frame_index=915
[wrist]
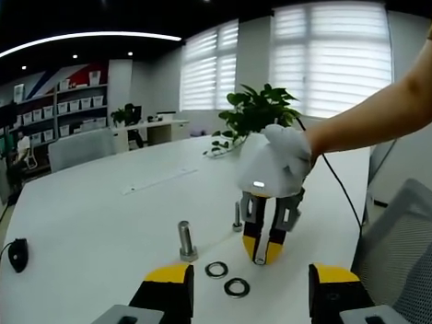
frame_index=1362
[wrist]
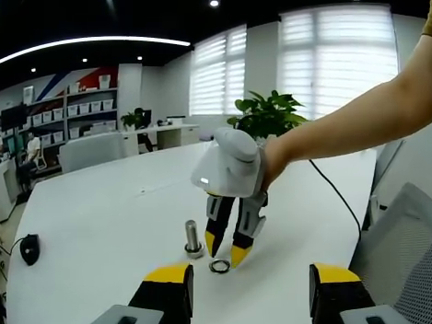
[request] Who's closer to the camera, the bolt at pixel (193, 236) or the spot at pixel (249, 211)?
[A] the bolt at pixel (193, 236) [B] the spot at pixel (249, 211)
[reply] B
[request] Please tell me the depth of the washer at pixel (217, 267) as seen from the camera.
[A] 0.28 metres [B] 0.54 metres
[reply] A
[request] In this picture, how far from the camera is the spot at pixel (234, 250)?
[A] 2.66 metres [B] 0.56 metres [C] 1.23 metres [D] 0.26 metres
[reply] D
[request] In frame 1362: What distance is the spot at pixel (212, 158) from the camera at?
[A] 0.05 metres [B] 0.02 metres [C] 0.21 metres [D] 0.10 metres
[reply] C
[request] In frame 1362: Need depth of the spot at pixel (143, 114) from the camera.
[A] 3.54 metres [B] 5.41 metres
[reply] A
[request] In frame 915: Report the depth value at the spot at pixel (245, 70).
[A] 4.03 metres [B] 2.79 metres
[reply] B
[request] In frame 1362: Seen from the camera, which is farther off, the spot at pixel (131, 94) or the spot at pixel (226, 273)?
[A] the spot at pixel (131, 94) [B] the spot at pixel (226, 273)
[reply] A
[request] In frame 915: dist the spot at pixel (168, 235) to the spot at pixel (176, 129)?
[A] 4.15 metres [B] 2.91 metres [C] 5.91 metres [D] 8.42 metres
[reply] B
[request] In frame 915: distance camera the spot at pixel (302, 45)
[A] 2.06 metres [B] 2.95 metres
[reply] A
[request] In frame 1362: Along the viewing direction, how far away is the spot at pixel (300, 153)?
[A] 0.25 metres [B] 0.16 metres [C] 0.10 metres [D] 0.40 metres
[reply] A
